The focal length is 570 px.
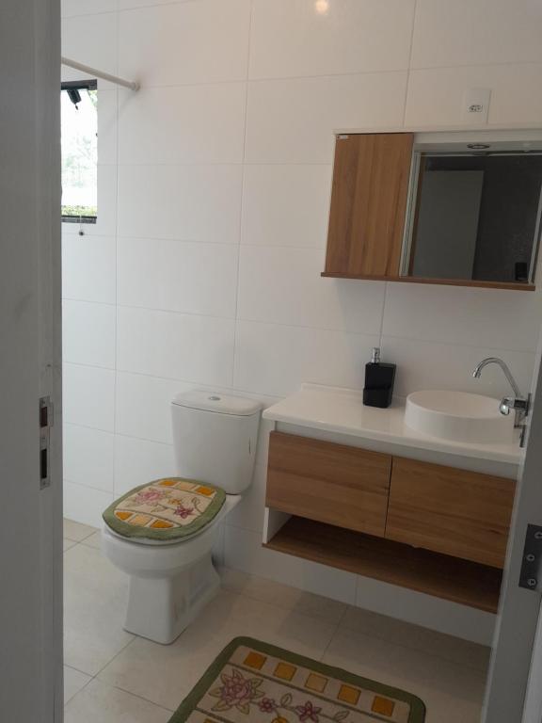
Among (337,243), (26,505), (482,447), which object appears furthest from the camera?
(337,243)

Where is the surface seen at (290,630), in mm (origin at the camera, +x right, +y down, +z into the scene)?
(73, 1011, 2160)

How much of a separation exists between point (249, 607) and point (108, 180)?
1.92m

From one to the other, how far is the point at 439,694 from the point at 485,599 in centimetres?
38

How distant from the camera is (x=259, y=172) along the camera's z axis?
2.26 m

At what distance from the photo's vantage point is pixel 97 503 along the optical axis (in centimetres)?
287

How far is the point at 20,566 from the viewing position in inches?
23.9

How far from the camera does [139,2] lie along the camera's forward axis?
7.74 ft

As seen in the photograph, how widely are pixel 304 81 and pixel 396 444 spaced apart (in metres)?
1.37

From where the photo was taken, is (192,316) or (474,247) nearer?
(474,247)

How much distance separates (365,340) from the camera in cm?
219

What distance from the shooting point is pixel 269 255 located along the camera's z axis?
2.29 meters

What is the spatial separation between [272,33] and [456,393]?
4.92 ft

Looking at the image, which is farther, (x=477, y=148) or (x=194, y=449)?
(x=194, y=449)

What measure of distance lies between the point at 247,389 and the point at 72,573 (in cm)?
109

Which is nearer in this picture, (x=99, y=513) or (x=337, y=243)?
(x=337, y=243)

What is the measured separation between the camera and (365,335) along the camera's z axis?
2.18m

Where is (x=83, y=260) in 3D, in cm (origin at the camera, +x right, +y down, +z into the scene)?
(-88, -47, 269)

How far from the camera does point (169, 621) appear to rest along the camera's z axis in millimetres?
2039

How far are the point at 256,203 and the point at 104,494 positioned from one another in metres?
1.60

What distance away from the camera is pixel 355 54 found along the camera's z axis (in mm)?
2041

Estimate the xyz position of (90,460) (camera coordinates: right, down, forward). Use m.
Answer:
(-0.89, 0.49, 2.85)

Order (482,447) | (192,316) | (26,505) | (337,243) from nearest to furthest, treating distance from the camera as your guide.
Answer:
(26,505), (482,447), (337,243), (192,316)
